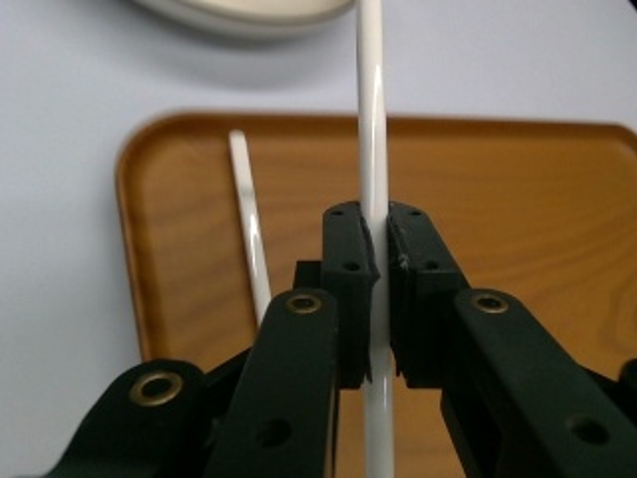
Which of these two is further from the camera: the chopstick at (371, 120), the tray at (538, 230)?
the tray

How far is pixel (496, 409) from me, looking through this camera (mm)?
about 59 mm

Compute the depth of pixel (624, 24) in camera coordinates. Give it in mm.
about 458 mm

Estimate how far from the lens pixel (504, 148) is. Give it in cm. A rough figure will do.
about 26 cm

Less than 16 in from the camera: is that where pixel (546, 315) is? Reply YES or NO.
YES

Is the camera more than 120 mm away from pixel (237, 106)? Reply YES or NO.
YES

